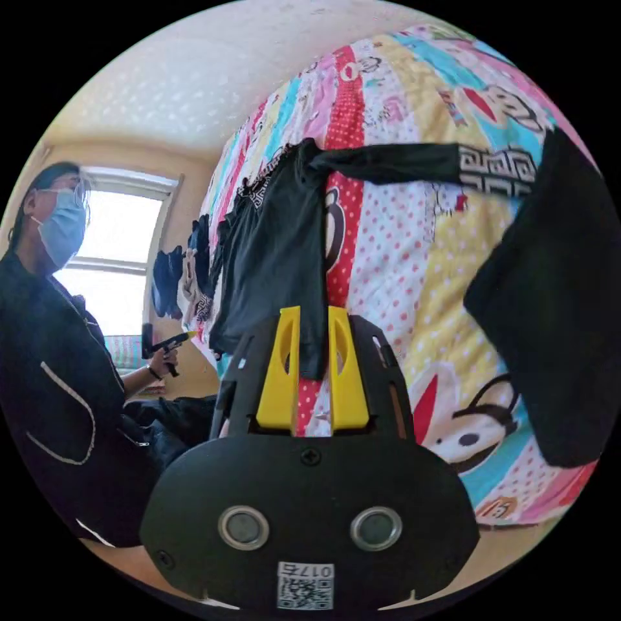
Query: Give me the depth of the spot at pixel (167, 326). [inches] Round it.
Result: 52in.
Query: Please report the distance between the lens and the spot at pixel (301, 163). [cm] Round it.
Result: 25cm.
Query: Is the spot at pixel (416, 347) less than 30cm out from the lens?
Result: Yes.
